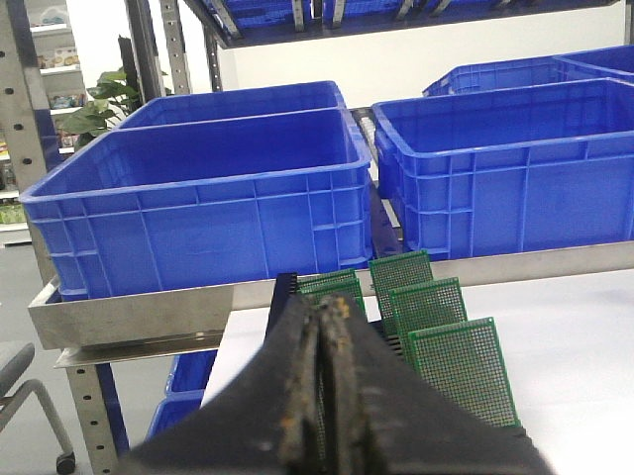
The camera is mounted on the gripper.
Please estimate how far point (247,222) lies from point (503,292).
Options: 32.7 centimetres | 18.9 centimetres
32.7 centimetres
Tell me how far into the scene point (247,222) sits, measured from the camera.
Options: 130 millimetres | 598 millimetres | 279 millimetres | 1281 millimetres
598 millimetres
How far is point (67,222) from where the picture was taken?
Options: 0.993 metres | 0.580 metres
0.580 metres
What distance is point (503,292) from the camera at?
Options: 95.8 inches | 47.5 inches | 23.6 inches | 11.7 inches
23.6 inches
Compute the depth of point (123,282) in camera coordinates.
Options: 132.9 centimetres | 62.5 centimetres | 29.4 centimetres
62.5 centimetres
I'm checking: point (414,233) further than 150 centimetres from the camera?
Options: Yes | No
No
